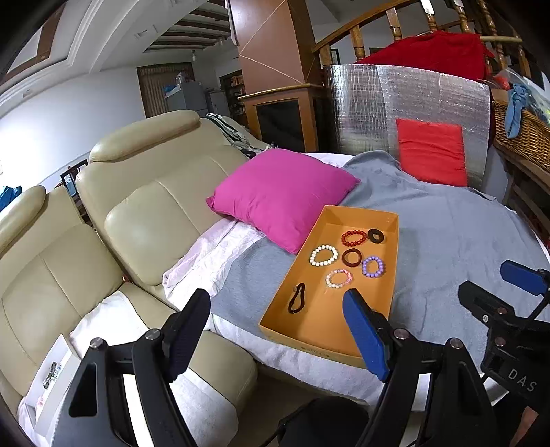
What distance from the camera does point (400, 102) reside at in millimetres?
840

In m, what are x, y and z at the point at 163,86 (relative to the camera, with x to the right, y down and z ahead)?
(-2.404, -3.244, 3.268)

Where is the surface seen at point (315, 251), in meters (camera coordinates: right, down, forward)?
(0.096, 0.036, 0.497)

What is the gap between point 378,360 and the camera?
0.068 meters

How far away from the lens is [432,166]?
787 millimetres

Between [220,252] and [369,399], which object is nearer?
[369,399]

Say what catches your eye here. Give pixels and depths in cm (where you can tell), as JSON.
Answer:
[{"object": "black ring", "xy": [375, 235]}, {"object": "white box", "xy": [52, 375]}, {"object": "orange tray", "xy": [392, 254]}, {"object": "red cushion", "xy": [431, 151], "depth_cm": 79.4}, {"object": "cream leather sofa", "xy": [144, 192], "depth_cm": 58.6}, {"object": "magenta pillow", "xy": [280, 196], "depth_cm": 55.4}]

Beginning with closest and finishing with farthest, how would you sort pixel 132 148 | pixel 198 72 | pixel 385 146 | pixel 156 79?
pixel 132 148 → pixel 385 146 → pixel 156 79 → pixel 198 72

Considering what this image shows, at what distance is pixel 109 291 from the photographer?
0.523 m

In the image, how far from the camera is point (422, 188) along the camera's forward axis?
2.220 ft

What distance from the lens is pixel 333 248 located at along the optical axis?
486 millimetres

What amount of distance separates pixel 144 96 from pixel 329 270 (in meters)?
4.766

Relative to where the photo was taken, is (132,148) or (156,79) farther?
(156,79)

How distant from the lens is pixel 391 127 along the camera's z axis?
96.1cm

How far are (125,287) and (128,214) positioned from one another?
25.0cm

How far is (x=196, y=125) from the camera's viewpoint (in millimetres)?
844

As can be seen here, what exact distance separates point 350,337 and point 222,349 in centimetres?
25.3

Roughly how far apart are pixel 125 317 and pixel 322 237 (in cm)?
56.0
